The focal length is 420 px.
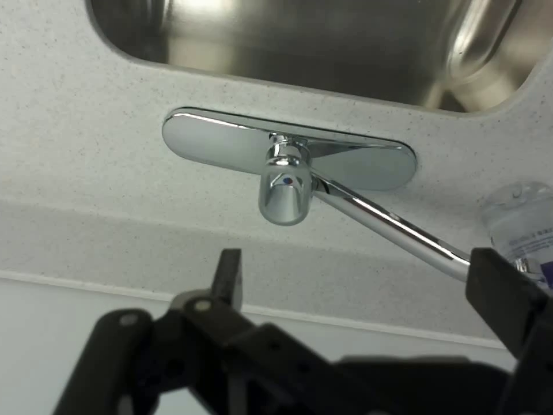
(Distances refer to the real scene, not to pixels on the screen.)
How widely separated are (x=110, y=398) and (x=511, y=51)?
48.3 cm

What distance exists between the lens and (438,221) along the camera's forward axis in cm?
48.5

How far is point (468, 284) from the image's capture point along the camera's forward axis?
0.527 ft

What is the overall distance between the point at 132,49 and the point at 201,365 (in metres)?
0.354

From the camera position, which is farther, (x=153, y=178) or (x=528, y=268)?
(x=153, y=178)

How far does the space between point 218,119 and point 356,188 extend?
0.161 meters

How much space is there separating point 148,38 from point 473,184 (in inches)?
14.83

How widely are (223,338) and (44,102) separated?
40.1cm

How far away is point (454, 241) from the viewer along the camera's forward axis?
0.507 metres

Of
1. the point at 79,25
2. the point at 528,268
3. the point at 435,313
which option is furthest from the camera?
the point at 435,313

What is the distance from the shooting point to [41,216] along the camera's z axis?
496 millimetres

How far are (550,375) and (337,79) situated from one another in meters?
0.430

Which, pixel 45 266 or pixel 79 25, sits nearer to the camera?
pixel 79 25

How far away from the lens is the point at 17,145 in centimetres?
45.0

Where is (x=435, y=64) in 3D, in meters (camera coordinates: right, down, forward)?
(0.183, -0.164, 0.490)

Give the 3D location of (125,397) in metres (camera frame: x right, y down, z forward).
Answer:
(-0.031, 0.039, 0.085)

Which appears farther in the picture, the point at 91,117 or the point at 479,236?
the point at 479,236

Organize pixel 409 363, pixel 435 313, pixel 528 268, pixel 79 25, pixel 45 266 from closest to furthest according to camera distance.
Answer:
pixel 409 363
pixel 79 25
pixel 528 268
pixel 45 266
pixel 435 313

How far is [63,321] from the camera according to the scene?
1.378 ft

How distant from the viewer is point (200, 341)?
108 millimetres

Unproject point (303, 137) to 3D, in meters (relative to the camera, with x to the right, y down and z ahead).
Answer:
(0.026, -0.067, 0.405)

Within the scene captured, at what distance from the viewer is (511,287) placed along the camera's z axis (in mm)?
131

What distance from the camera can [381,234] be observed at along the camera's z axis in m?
0.372
